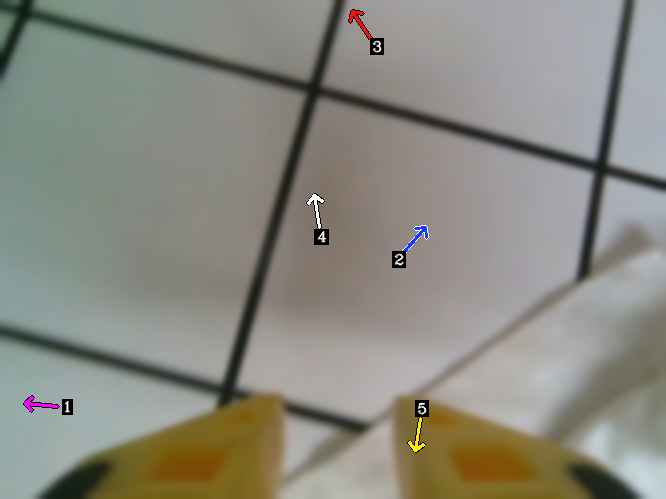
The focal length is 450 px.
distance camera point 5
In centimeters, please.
about 7.3 cm
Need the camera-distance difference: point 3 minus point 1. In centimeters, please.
about 2.5 cm
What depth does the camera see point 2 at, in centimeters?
about 14.4 cm
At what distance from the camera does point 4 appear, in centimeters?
about 14.4 cm
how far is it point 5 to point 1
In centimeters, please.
about 11.8 cm
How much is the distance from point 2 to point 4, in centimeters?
about 3.7 cm
